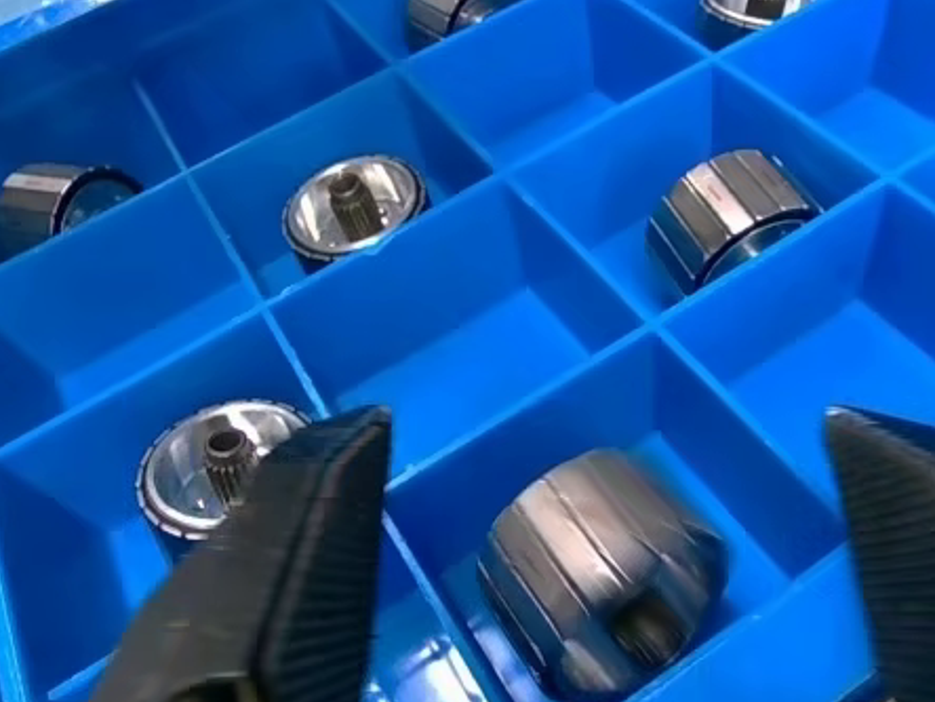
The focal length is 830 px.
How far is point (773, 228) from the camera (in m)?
0.150
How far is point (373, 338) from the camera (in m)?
0.166
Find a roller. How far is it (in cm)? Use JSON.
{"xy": [601, 576], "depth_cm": 11.8}
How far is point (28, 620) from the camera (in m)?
0.116
